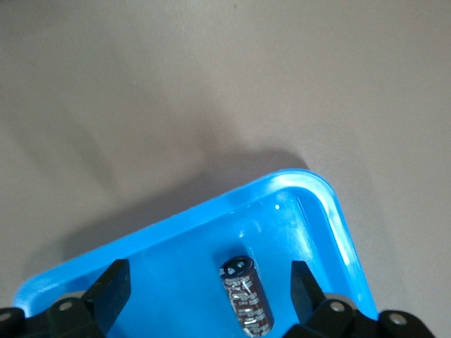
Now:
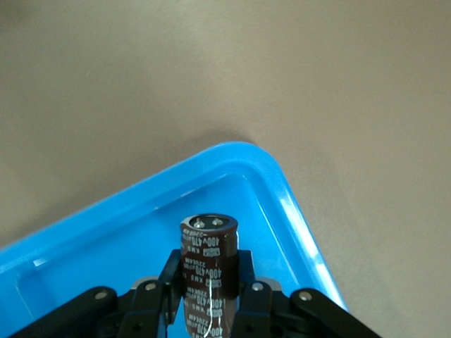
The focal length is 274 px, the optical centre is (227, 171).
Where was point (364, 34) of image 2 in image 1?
[423, 56]
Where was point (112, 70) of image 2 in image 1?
[161, 80]
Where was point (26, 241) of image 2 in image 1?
[83, 259]
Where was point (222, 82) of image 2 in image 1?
[276, 100]
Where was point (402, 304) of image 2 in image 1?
[416, 301]
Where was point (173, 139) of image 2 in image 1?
[223, 156]
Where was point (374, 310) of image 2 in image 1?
[392, 306]
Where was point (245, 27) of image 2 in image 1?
[305, 42]
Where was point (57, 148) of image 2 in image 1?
[101, 161]
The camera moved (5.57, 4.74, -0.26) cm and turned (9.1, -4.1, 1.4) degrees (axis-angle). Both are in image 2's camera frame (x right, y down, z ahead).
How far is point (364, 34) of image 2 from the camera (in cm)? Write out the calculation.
Match in image 1: (423, 56)
Lens distortion: small
Corrected for the turn = (423, 56) rotated by (-9.1, 4.1, -1.4) degrees = (440, 95)
Shift in x = 440 - 364 = 76 px
Pixels from centre = 440 - 227 = 213 px
Depth = (focal length * move right - pixels from centre * move ahead) / shift = (274 * 5.57 - 213 * (-0.26)) / 76 = (1526.18 - (-55.38)) / 76 = 1581.56 / 76 = 20.8 cm
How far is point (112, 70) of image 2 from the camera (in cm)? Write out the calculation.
Match in image 1: (161, 80)
Lens distortion: small
Corrected for the turn = (161, 80) rotated by (-9.1, 4.1, -1.4) degrees = (182, 129)
Shift in x = 182 - 112 = 70 px
Pixels from centre = 182 - 227 = -45 px
Depth = (focal length * move right - pixels from centre * move ahead) / shift = (274 * 5.57 - (-45) * (-0.26)) / 70 = (1526.18 - 11.7) / 70 = 1514.48 / 70 = 21.6 cm
